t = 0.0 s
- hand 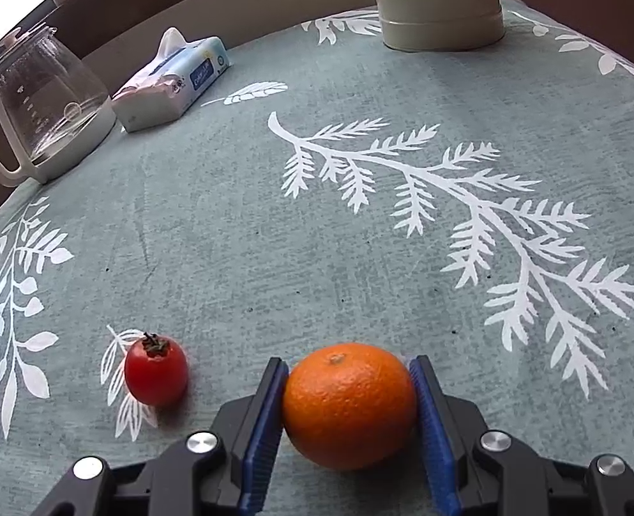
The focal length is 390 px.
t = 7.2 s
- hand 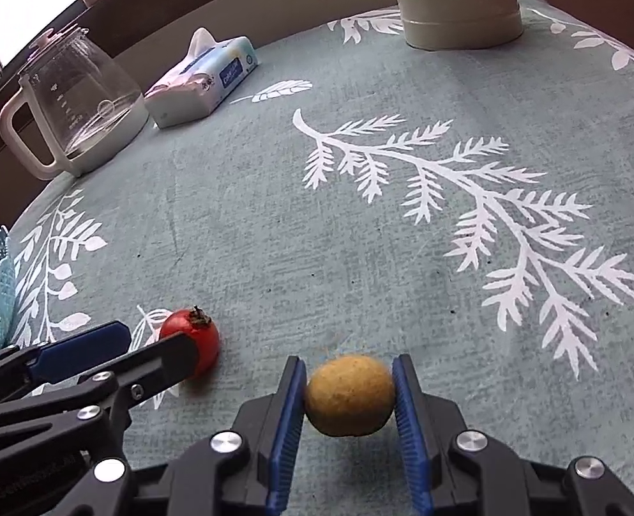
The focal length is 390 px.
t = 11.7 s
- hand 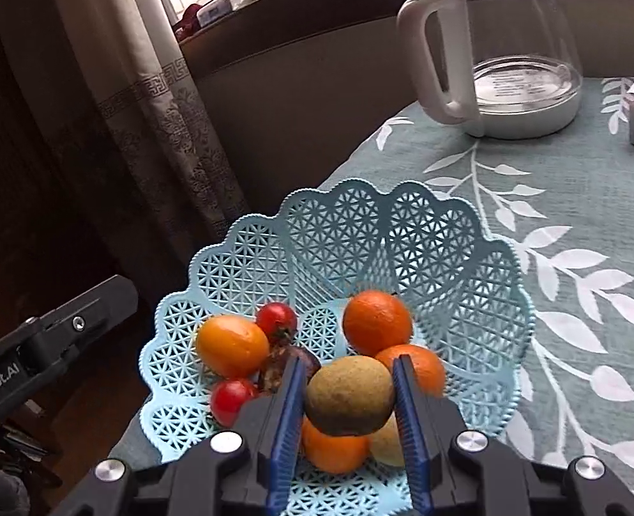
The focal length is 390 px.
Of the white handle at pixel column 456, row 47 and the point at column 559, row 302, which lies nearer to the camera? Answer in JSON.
{"estimate": "point at column 559, row 302"}
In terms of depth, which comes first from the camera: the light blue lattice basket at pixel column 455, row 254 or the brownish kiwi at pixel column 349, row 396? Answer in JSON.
{"estimate": "brownish kiwi"}
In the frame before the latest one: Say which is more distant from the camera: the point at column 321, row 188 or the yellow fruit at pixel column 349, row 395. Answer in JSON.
{"estimate": "point at column 321, row 188"}
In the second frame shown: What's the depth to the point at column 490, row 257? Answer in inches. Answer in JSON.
{"estimate_in": 6.0}
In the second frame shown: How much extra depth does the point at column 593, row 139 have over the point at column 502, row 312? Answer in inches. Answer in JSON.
{"estimate_in": 1.5}
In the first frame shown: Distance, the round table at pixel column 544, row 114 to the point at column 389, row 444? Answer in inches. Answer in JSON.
{"estimate_in": 8.4}
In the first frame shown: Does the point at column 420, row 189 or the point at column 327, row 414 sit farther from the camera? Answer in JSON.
{"estimate": "point at column 420, row 189"}
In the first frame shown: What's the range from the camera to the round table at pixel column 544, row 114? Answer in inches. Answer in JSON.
{"estimate_in": 7.9}
